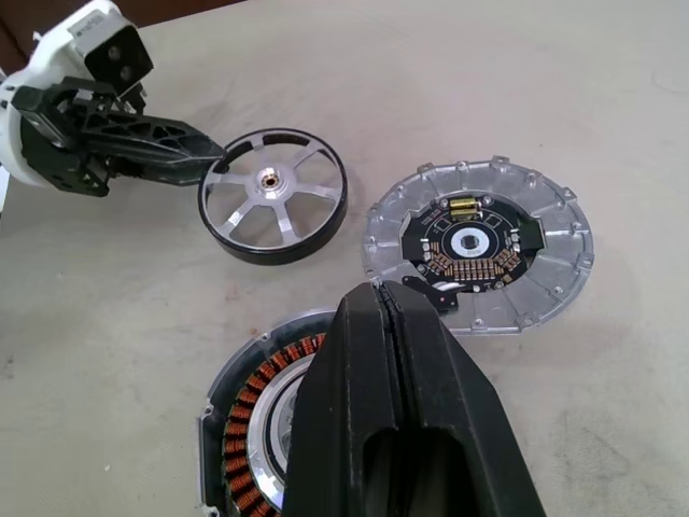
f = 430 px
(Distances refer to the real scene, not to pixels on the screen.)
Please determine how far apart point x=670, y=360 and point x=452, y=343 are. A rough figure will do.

0.14 meters

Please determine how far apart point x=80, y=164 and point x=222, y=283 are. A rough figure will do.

0.10 meters

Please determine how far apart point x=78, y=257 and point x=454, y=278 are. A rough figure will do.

0.21 meters

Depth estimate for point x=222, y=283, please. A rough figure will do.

0.22 meters

